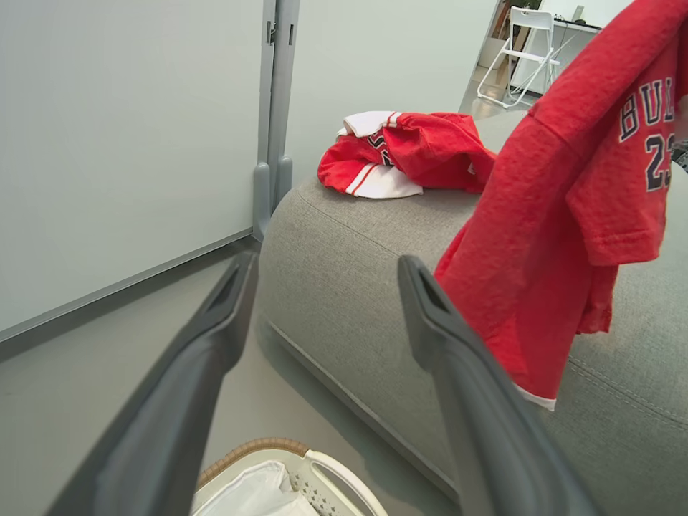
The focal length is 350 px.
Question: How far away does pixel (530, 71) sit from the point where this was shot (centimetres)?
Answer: approx. 331.5 cm

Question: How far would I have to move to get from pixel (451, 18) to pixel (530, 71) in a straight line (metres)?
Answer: approx. 2.895 m

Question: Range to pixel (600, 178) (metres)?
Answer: approx. 0.218 m

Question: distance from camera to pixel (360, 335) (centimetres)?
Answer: approx. 42.2 cm

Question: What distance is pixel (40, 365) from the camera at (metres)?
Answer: approx. 0.525 m

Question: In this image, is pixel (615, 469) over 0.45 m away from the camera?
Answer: no

